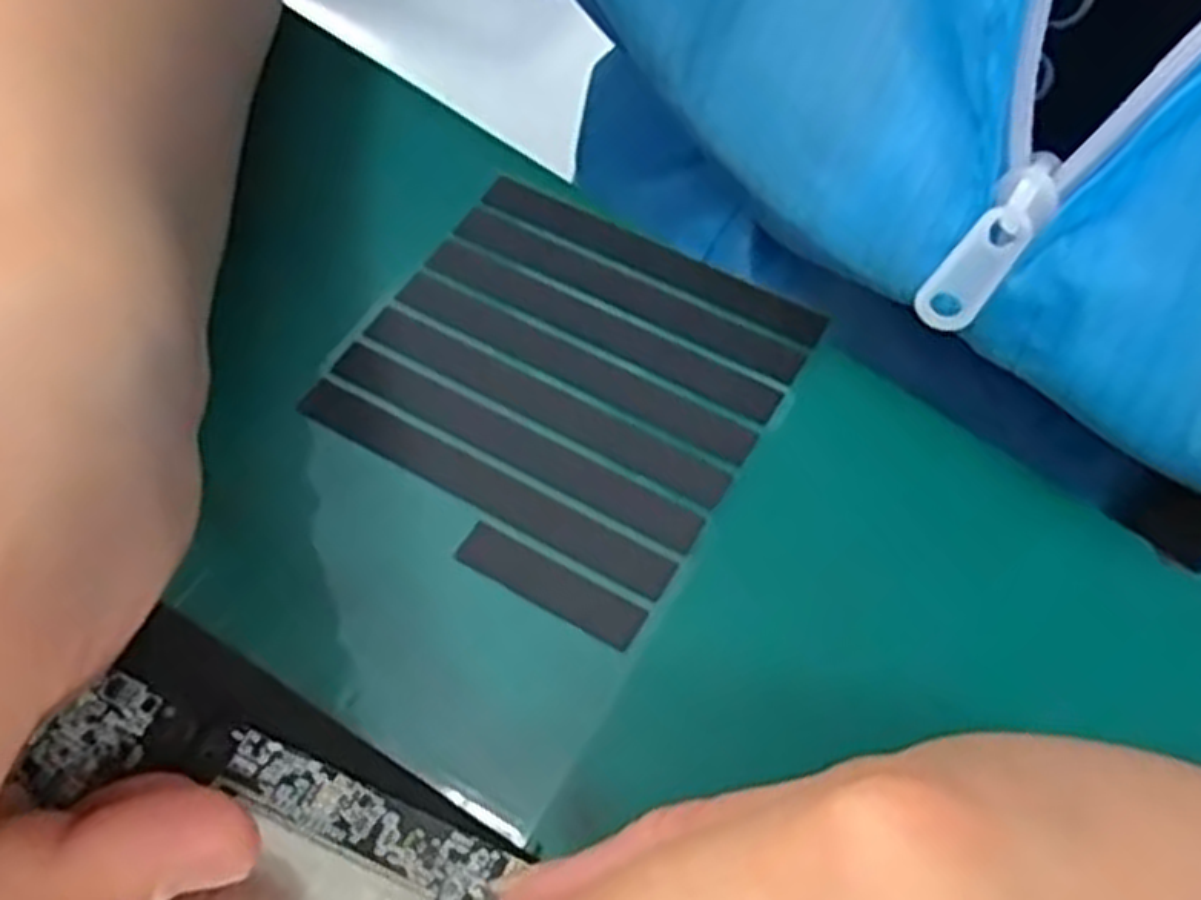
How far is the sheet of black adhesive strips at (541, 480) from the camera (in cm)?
24.4
